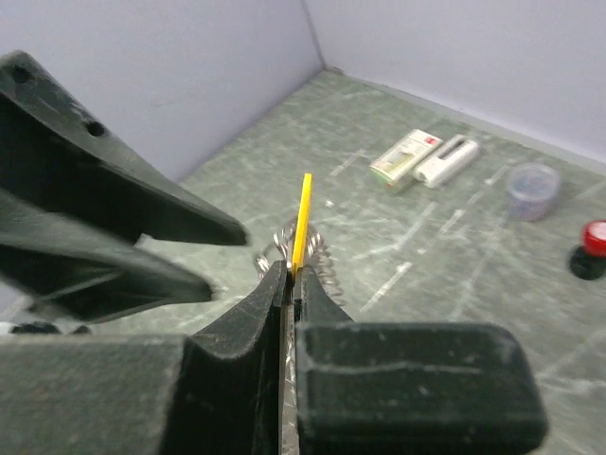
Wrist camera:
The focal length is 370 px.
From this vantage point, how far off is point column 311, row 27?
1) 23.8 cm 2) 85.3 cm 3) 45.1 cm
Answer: 2
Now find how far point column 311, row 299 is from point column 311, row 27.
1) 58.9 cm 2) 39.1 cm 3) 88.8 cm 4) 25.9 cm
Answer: 3
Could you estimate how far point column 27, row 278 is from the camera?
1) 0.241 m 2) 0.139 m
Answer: 2
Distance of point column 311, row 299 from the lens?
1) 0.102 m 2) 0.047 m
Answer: 1
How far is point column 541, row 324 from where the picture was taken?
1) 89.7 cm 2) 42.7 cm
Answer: 2
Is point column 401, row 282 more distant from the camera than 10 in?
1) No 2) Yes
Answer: 2
